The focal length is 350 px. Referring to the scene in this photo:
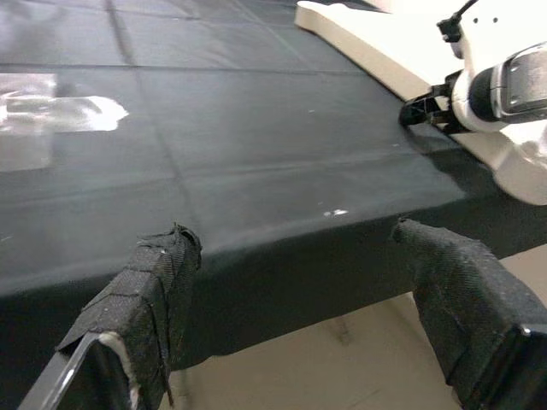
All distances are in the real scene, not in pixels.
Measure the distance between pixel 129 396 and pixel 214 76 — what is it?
383mm

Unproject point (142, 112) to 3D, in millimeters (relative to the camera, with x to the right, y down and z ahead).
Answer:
(-121, -83, 310)

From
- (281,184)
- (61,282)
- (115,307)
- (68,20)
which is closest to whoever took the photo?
(115,307)

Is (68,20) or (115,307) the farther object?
(68,20)

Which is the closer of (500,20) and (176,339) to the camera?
(176,339)

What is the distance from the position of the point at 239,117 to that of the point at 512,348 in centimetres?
30.9

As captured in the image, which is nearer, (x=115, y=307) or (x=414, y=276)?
(x=115, y=307)

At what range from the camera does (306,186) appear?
0.904ft

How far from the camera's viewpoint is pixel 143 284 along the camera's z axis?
7.0cm

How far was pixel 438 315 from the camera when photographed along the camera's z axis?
0.266 feet

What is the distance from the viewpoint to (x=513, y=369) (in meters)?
0.062

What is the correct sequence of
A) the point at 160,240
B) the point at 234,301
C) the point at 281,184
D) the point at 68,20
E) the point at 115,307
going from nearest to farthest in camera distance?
the point at 115,307
the point at 160,240
the point at 234,301
the point at 281,184
the point at 68,20

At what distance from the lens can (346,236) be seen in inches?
9.76

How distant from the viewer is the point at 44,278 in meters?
0.174

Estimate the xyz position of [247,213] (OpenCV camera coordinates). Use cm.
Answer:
(-2.1, 0.6, 24.0)

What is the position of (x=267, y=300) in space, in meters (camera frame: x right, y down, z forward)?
(-0.007, 0.066, 0.242)

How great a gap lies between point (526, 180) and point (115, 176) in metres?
0.344

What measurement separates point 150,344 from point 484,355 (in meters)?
0.064

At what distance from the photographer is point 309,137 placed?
336mm

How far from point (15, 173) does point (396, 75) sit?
442 millimetres

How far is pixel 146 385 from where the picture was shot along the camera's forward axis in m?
0.070

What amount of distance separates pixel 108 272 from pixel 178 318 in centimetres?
12.0

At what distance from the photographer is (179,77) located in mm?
378
